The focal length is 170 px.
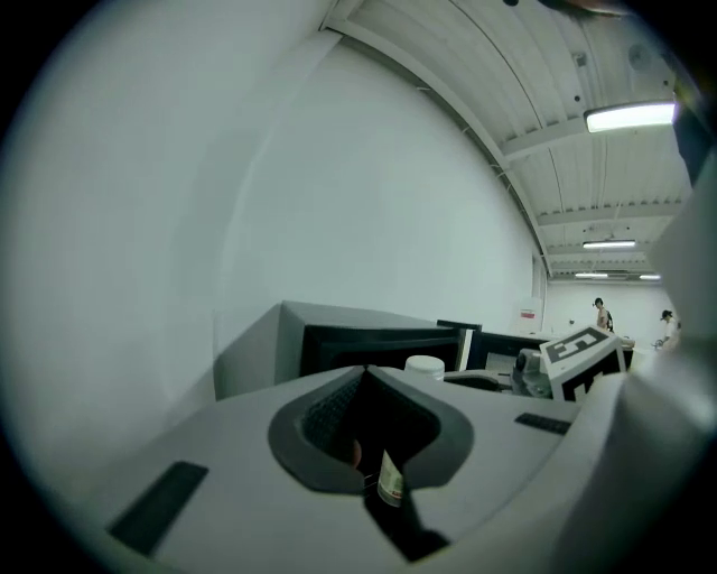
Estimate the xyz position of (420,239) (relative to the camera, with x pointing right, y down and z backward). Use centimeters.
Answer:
(28.5, -21.5, -77.9)

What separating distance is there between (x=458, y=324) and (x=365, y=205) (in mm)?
527

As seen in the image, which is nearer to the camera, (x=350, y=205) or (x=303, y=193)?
(x=303, y=193)

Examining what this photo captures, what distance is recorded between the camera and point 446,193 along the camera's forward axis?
90.4 cm

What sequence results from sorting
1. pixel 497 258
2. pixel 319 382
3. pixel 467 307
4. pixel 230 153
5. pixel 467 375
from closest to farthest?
1. pixel 319 382
2. pixel 467 375
3. pixel 230 153
4. pixel 467 307
5. pixel 497 258

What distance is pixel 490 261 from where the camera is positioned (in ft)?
4.004

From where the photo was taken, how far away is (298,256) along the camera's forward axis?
512 mm

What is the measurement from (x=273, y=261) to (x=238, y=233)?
0.442 ft

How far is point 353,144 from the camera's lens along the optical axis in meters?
0.593

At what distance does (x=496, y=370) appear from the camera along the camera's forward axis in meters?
0.298

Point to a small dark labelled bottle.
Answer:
(389, 480)

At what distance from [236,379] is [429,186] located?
47.12 inches

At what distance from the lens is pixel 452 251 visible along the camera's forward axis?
0.916 metres

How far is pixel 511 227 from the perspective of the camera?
5.342ft

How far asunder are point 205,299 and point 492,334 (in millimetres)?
675

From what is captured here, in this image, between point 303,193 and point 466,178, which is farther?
point 466,178

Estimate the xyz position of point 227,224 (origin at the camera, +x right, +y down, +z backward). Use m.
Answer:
(-0.343, -0.152, -0.357)

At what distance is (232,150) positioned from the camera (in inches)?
13.34
